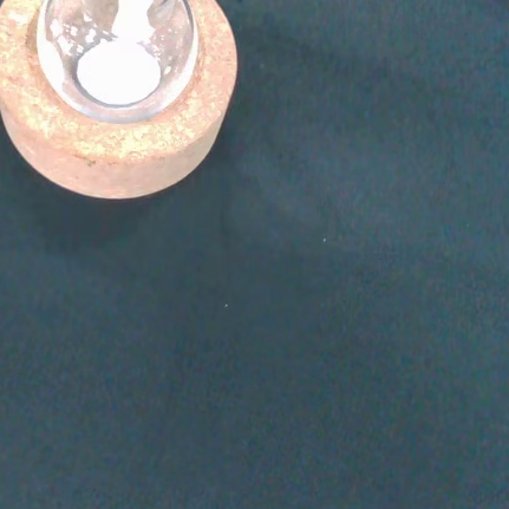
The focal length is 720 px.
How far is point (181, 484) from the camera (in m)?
0.215
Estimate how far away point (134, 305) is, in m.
0.231
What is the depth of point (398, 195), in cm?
25.6
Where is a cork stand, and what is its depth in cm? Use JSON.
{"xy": [99, 160], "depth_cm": 21.5}
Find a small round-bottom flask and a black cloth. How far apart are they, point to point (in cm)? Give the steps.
Small round-bottom flask: pixel (117, 33), depth ≈ 20.8 cm
Black cloth: pixel (293, 338), depth ≈ 23.4 cm
Gap across the image ≈ 10.7 cm
Depth gap = 23.4 − 20.8 = 2.6 cm
Distance = √(gap across the image² + depth gap²) = √(10.7² + 2.6²) = 11.0 cm
